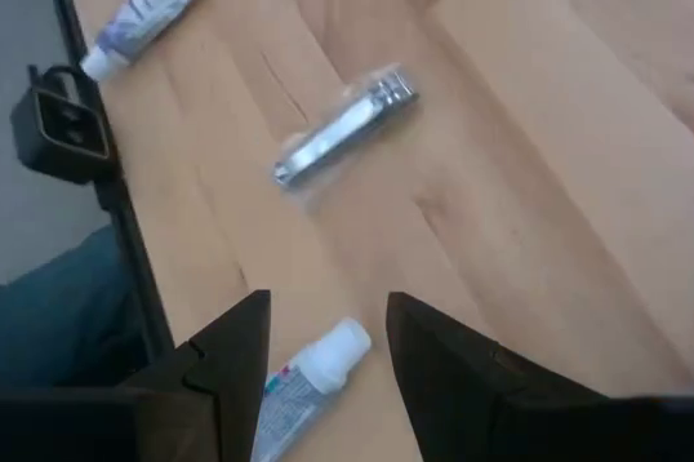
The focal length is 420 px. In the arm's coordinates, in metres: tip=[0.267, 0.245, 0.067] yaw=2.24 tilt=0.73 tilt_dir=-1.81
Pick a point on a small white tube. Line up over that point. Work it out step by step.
Small white tube: pixel (305, 386)
Where the gripper would land: (413, 311)
Offset right in the image ~ -0.043 m
Offset up in the image ~ -0.031 m
Image right, in the arm's axes = (cos(yaw), sin(yaw)) = (cos(2.24), sin(2.24)) = (-0.620, 0.784)
Image up, in the arm's axes = (-sin(yaw), cos(yaw)) = (-0.784, -0.620)
Move = offset right * image right + offset up * image up = -0.043 * (-0.620, 0.784) + (-0.031) * (-0.784, -0.620) = (0.051, -0.014) m
New position = tip + move = (0.267, 0.245) + (0.051, -0.014) = (0.318, 0.231) m
Distance to move = sqrt(0.051**2 + (-0.014)**2) = 0.053 m
Already lined up (within 0.02 m)? 0.053 >= 0.02, so no
